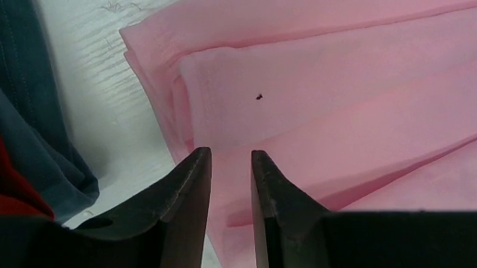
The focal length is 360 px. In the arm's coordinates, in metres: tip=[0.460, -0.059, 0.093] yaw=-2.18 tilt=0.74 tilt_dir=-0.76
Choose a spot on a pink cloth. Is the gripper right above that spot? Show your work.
Pink cloth: pixel (412, 93)
Going straight down, the gripper lands at: (220, 128)
Error right in the picture ≈ 0.121 m
Error up in the picture ≈ 0.019 m
Picture right, in the arm's axes = (cos(yaw), sin(yaw)) = (cos(-2.18), sin(-2.18)) = (-0.572, -0.820)
Picture up, in the arm's axes = (-sin(yaw), cos(yaw)) = (0.820, -0.572)
Move = error right × picture right + error up × picture up = 0.121 × (-0.572, -0.820) + 0.019 × (0.820, -0.572) = (-0.054, -0.110) m
Target = tip + move = (0.460, -0.059) + (-0.054, -0.110) = (0.406, -0.169) m
Length of the move = √((-0.054)² + (-0.110)²) = 0.123 m
Lined up (within 0.02 m)? 0.123 ≥ 0.02, so no
